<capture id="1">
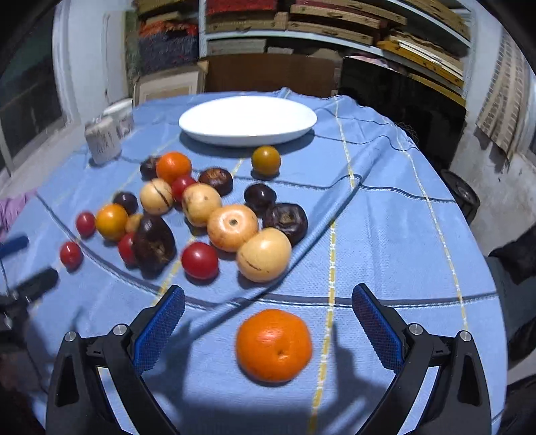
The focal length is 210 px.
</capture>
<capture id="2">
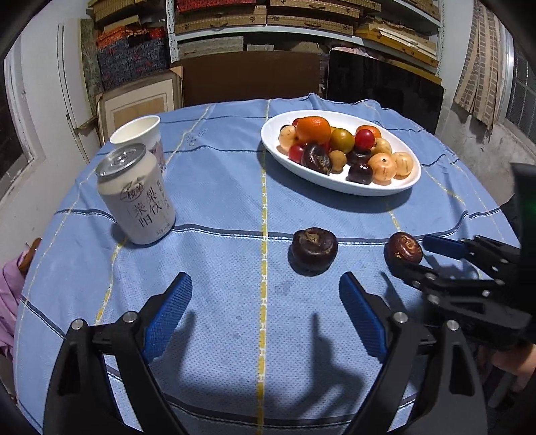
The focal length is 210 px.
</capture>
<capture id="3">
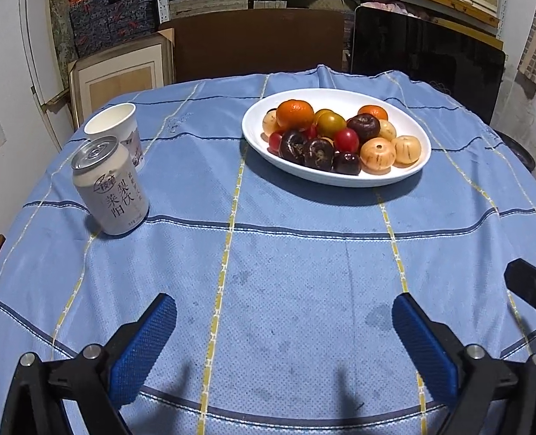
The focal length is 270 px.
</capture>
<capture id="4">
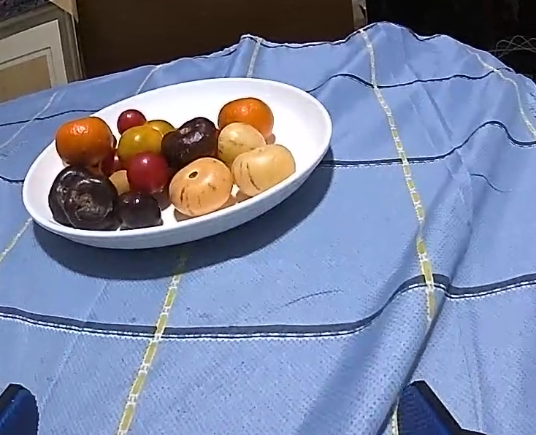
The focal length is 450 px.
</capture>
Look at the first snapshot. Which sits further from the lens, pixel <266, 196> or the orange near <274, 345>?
pixel <266, 196>
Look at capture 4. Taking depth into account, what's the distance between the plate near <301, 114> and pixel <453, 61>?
0.273 m
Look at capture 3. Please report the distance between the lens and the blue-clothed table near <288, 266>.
0.223 m
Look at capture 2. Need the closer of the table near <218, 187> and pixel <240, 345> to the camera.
pixel <240, 345>
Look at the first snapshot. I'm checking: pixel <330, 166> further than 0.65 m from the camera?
no
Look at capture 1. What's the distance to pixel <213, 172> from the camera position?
0.223 m
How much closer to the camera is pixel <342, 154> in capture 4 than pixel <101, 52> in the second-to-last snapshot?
0.614 m
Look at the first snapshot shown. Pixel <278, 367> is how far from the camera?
0.092 m
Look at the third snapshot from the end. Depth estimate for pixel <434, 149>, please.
0.348 m
